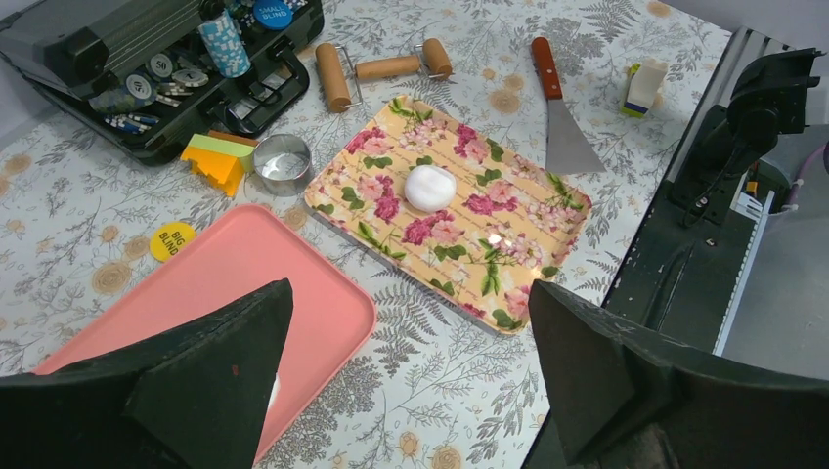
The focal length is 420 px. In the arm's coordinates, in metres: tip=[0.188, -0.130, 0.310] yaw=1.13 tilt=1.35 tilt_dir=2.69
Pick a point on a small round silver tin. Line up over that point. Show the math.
Small round silver tin: at (283, 161)
Where the gripper would land: (396, 397)
Gap right in the image: about -0.151 m
Gap up in the image: about 0.279 m
Image right, in the arm's axes = (cos(yaw), sin(yaw)) = (cos(1.13), sin(1.13)) = (0.427, 0.904)
Image up, in the arm's axes = (-sin(yaw), cos(yaw)) = (-0.904, 0.427)
Move = gap right * image right + gap up * image up = -0.151 * (0.427, 0.904) + 0.279 * (-0.904, 0.427) = (-0.317, -0.017) m
New position = tip + move = (0.188, -0.130) + (-0.317, -0.017) = (-0.129, -0.147) m
Distance to move = sqrt((-0.317)^2 + (-0.017)^2) = 0.317 m
Lined up already (within 0.02 m)? 0.317 >= 0.02, so no
